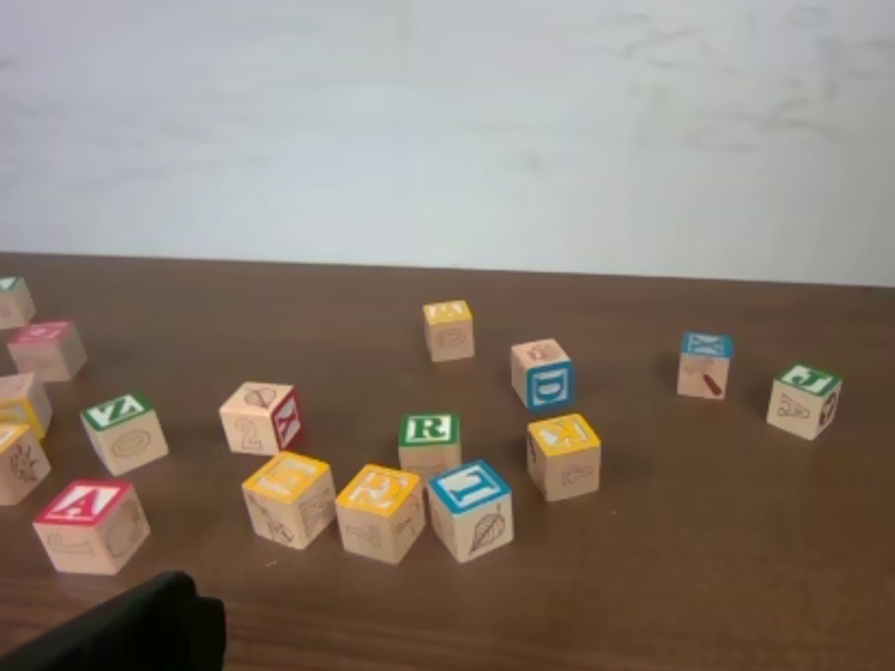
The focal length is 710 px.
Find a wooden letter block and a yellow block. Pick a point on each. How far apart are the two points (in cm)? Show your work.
Wooden letter block: pixel (92, 523), depth ~ 31.6 cm
Yellow block: pixel (377, 489), depth ~ 33.4 cm
Gap in the image plane ~ 12.6 cm
Depth gap = 33.4 - 31.6 = 1.8 cm
Distance = sqrt(gap in the image plane**2 + depth gap**2) = sqrt(12.6**2 + 1.8**2) = 12.7 cm
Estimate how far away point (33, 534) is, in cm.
34.9
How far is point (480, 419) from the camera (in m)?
0.443
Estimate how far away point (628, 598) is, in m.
0.317
